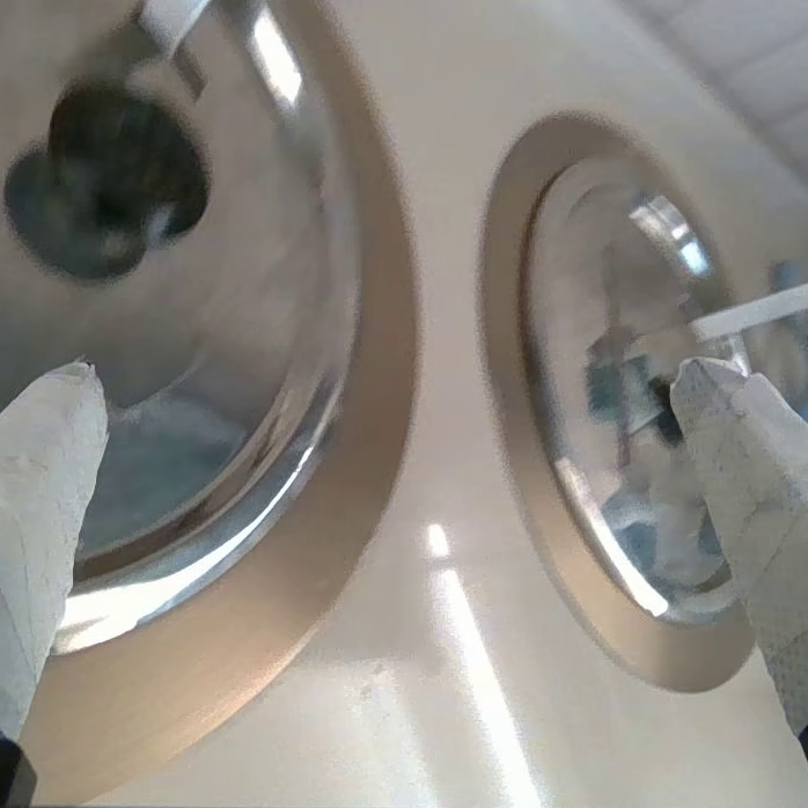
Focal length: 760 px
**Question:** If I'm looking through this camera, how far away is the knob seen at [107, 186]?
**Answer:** approximately 215 mm

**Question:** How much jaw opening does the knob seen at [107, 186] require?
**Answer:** approximately 45 mm

